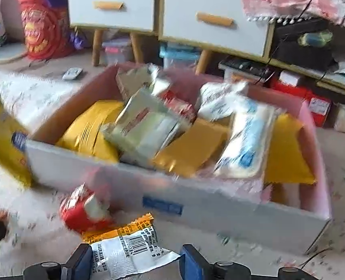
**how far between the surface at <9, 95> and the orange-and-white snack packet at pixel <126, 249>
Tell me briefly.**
Around 0.367 m, point to point.

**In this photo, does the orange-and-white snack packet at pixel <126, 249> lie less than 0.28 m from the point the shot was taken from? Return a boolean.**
true

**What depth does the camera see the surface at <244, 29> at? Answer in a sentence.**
I'd estimate 0.939 m.

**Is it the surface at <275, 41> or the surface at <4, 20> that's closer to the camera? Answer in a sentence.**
The surface at <275, 41> is closest.

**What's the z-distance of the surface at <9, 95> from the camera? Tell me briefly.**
0.397 m from the camera.

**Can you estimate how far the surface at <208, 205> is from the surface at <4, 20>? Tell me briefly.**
Looks like 1.790 m.

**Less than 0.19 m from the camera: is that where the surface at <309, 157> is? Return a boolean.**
false

